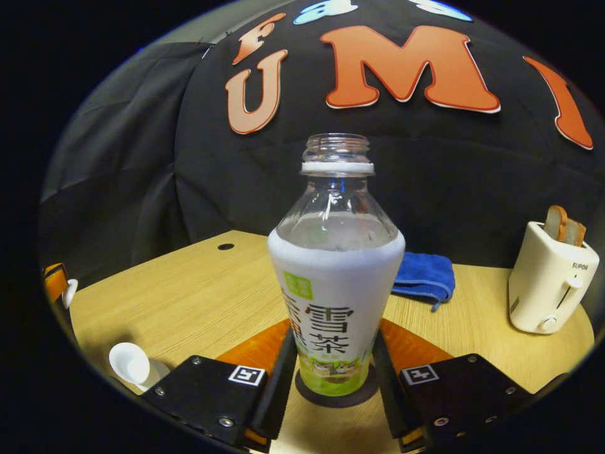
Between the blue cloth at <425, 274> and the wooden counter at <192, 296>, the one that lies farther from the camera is the wooden counter.
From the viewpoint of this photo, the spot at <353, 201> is 7.0 centimeters away.
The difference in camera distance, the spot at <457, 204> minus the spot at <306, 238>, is 21.0 centimeters.
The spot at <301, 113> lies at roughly 38.3 centimeters from the camera.
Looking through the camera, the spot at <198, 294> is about 32.6 centimeters away.
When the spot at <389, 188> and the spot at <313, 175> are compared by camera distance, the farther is the spot at <389, 188>.
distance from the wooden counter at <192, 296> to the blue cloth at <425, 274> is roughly 41.0 centimeters
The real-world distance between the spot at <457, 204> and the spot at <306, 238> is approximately 34.3 centimeters.
